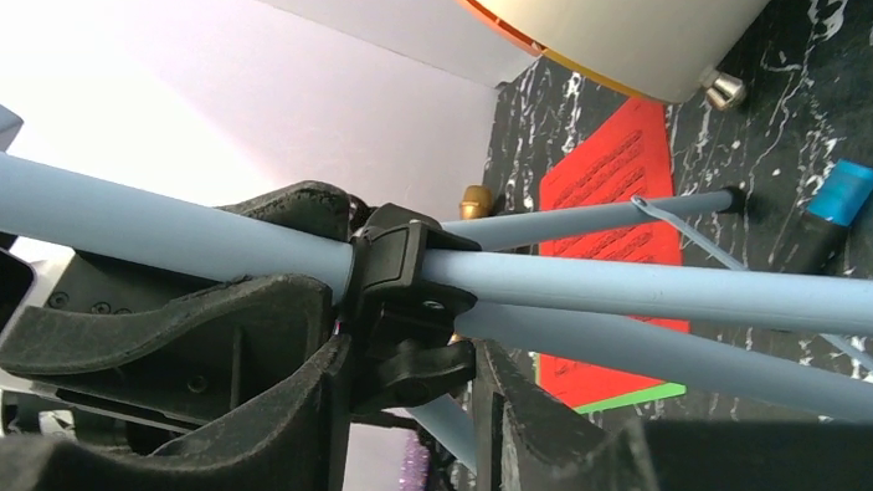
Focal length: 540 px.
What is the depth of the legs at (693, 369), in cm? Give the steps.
Actual span ~ 1.7 cm
Opposite edges: (690, 386), (700, 338)
Apparent span = sqrt((700 - 690)**2 + (386 - 338)**2) = 49 px
Distance from the camera = focal length * actual span / apparent span = 540 * 1.7 / 49 = 18.7 cm
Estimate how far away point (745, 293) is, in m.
0.121
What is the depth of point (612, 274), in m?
0.127
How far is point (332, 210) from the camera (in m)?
0.143
